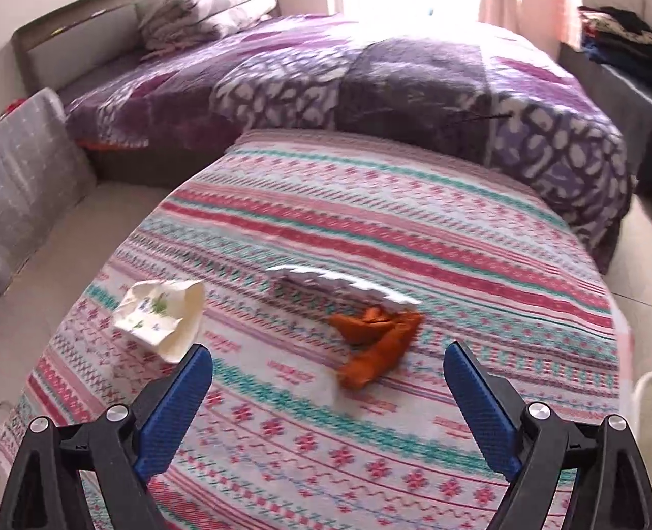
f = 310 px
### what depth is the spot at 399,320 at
244 millimeters.

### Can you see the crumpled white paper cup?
Yes.

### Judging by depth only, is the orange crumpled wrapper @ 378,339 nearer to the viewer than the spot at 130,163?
Yes.

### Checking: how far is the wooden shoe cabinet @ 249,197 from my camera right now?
Not in the image.

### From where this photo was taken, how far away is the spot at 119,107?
707 millimeters.

